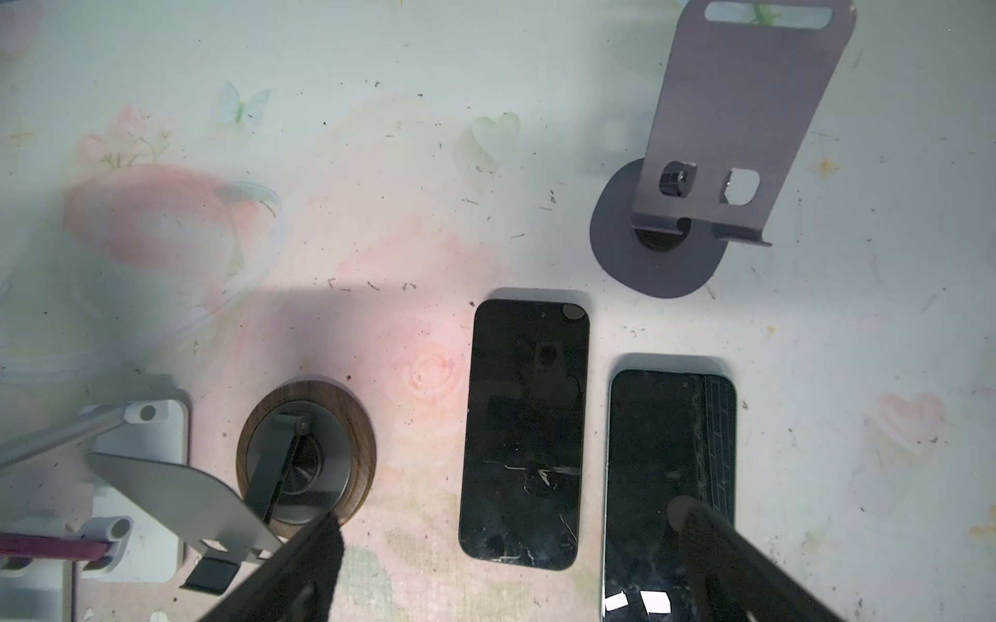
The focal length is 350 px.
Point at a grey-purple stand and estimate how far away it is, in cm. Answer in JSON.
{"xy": [748, 74], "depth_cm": 13.5}
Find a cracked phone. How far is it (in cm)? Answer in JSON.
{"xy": [520, 495], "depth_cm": 21.3}
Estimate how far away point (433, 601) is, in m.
0.22
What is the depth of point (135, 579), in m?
0.24
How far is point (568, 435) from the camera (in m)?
0.21
